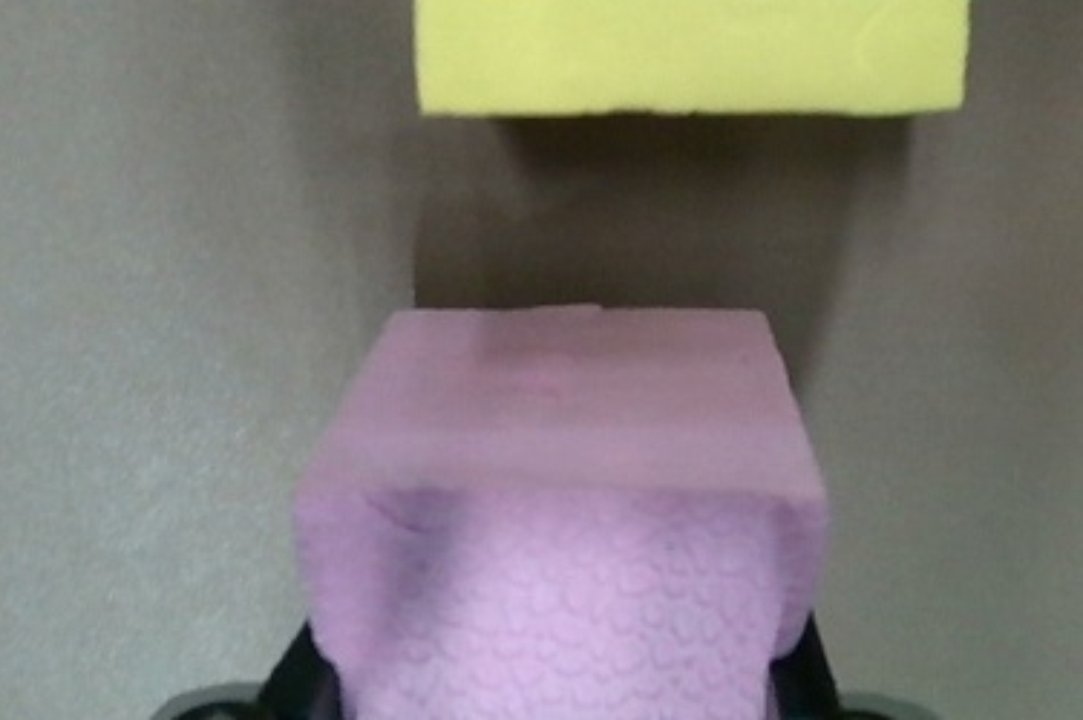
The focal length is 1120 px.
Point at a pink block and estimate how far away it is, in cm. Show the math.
Pixel: (560, 508)
Opposite edges: (313, 613), (808, 605)
Span in pixels = sqrt((808 - 313)^2 + (613 - 605)^2) = 495 px
True span: about 5.7 cm
Distance from the camera = focal length * true span / span in pixels = 1120 * 5.7 / 495 = 12.9 cm
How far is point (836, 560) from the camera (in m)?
0.215
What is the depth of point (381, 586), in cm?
12.6
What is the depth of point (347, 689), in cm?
12.9
